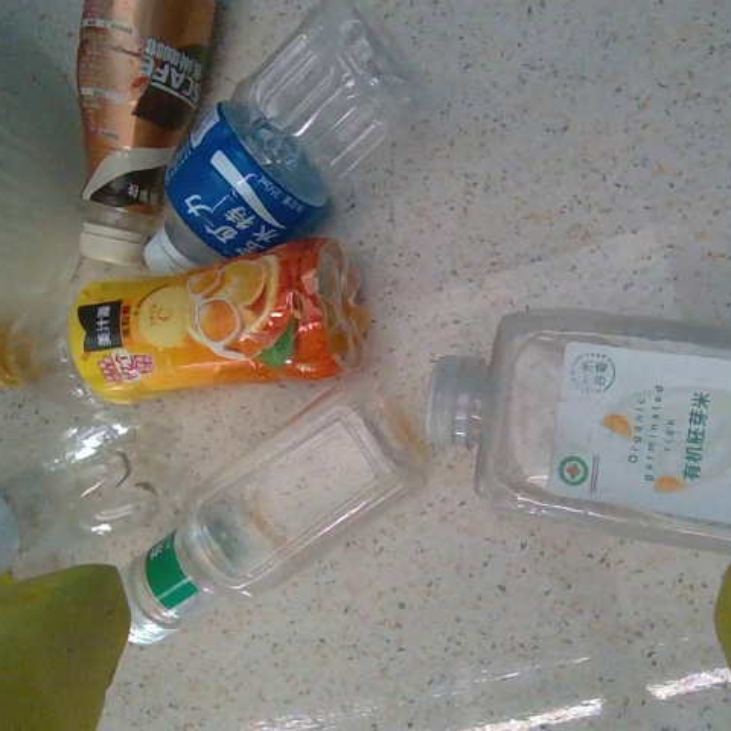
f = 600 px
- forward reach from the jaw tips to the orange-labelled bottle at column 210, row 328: 170 millimetres
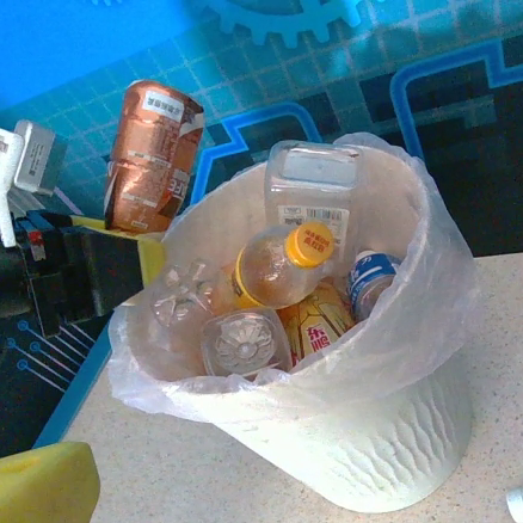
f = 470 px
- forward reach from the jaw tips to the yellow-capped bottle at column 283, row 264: 251 millimetres
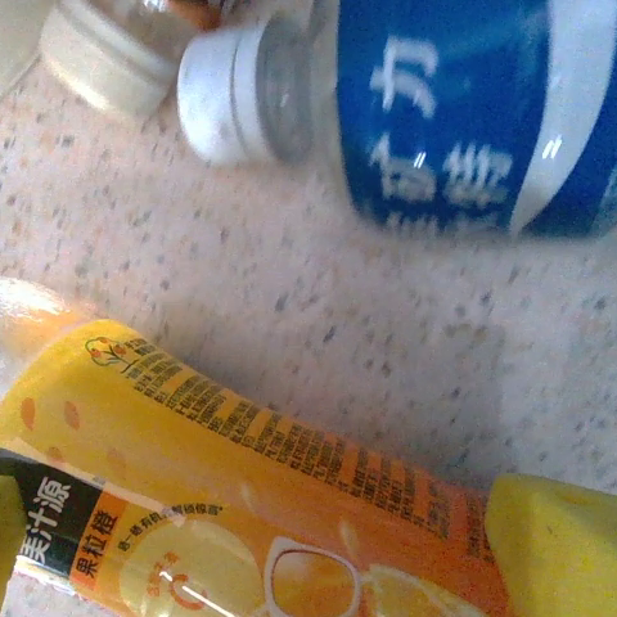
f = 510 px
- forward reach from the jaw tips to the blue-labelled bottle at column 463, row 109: 13 millimetres
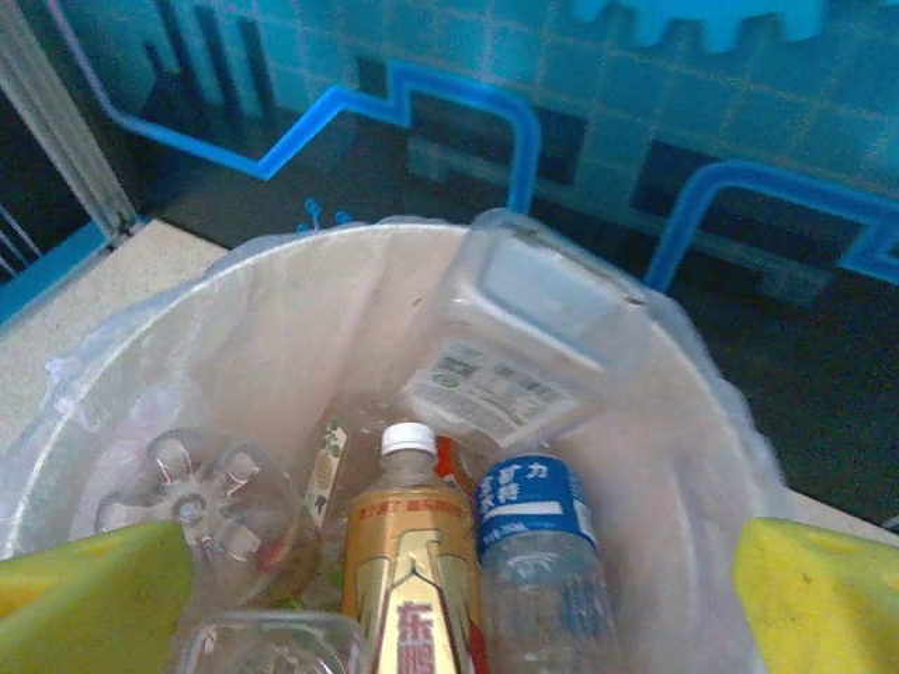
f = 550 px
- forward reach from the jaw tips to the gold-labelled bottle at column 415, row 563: 106 millimetres
